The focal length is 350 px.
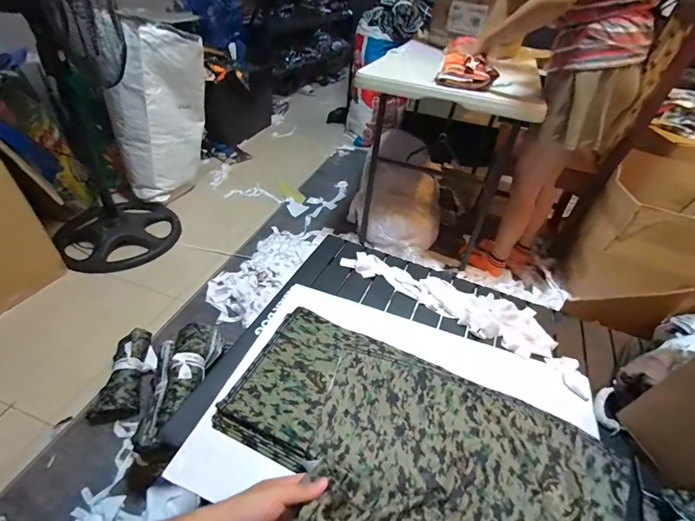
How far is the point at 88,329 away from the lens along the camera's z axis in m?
1.228

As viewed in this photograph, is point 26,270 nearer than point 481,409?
No

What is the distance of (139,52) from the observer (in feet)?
4.661

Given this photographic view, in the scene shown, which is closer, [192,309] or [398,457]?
[398,457]

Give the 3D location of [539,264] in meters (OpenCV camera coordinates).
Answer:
(0.958, 0.022, 1.761)

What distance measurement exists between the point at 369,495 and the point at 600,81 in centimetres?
121.4

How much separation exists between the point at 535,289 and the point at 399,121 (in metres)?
1.691

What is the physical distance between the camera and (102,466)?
920mm

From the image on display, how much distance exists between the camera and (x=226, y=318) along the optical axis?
129.7 centimetres

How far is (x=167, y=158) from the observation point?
1772mm

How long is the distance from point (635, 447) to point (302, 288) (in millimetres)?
661

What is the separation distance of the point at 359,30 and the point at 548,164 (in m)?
1.747

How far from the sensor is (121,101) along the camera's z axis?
1.515 meters

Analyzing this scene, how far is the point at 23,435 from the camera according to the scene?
1022mm

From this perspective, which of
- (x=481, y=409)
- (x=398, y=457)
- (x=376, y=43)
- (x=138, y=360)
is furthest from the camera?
(x=376, y=43)

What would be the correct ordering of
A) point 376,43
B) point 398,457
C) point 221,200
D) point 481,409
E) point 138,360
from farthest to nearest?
point 376,43 > point 221,200 > point 138,360 > point 481,409 > point 398,457

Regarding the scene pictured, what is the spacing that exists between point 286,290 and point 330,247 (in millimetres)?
187

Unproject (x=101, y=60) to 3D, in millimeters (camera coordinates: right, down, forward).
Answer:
(-950, -773, 1361)

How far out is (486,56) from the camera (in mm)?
1101

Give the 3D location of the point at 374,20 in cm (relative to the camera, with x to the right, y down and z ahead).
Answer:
(17.7, -154.7, 227.6)

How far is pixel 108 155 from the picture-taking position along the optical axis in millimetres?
1931

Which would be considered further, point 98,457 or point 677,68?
point 677,68

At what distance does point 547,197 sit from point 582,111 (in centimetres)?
41.4
